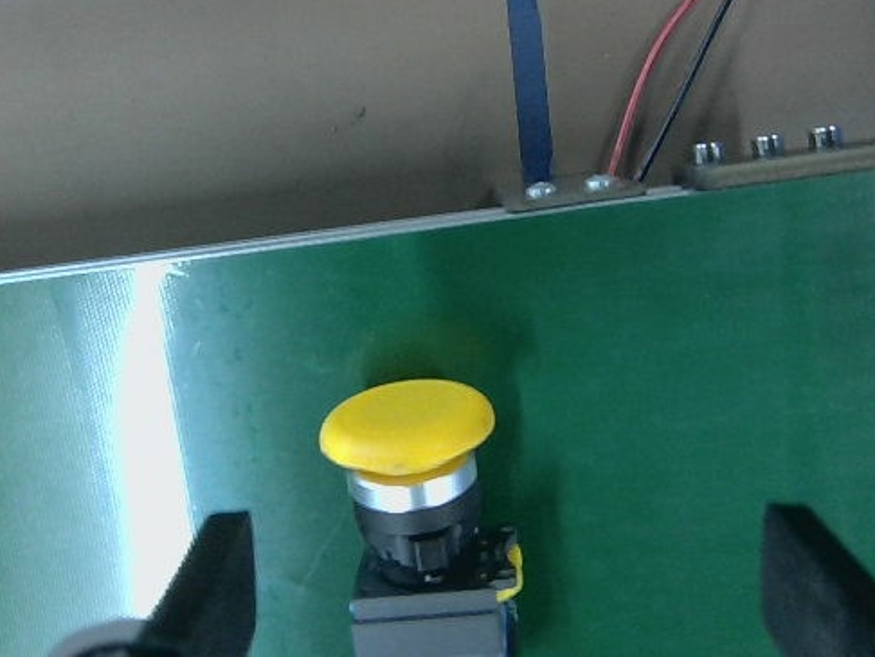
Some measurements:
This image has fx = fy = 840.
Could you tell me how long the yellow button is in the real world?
Around 1.7 in long.
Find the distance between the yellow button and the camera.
Roughly 7.6 in from the viewpoint.
